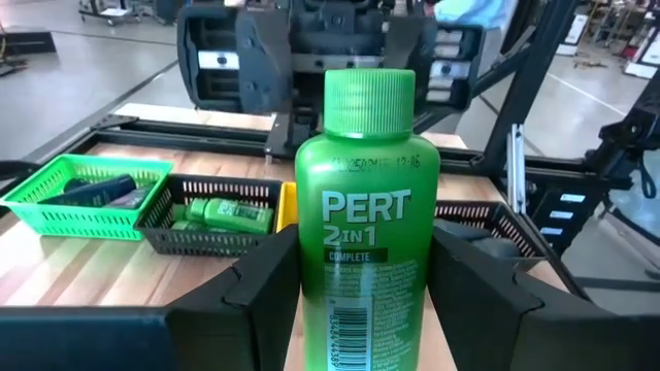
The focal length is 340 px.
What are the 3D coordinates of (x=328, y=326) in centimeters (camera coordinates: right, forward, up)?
(-0.1, 9.5, -3.9)

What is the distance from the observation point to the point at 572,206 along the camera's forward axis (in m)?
0.66

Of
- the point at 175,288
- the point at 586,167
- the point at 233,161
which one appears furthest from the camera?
the point at 586,167

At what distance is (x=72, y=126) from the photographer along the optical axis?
2379 millimetres

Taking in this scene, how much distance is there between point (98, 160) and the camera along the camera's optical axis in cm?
45.6

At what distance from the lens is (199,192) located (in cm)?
45.9

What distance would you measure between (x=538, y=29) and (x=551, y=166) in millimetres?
297

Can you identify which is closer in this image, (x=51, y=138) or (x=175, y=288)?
(x=175, y=288)

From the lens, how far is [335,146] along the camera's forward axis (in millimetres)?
85

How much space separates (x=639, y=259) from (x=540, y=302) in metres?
2.48

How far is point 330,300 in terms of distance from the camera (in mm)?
93

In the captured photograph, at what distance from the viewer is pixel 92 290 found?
351mm

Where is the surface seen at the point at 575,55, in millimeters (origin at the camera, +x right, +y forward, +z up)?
(3956, 5365, 2166)

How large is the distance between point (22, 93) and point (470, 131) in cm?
372.3

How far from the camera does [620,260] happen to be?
1819 millimetres

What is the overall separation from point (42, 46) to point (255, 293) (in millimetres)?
4880

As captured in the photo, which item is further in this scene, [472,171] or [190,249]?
[472,171]

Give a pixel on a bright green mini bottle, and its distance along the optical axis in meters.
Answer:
(366, 227), 0.085 meters
